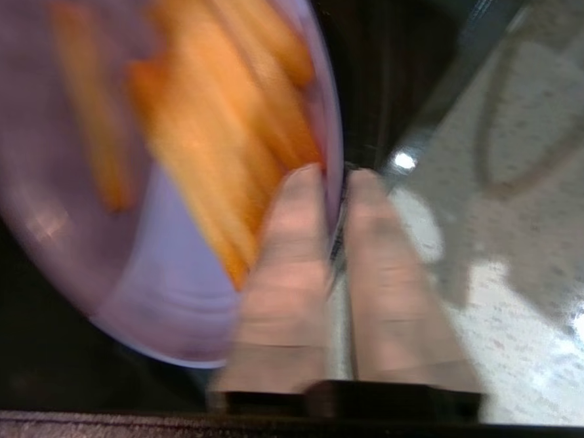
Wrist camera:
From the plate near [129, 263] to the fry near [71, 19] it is 4.3 inches.
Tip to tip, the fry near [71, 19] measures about 3.6 inches.
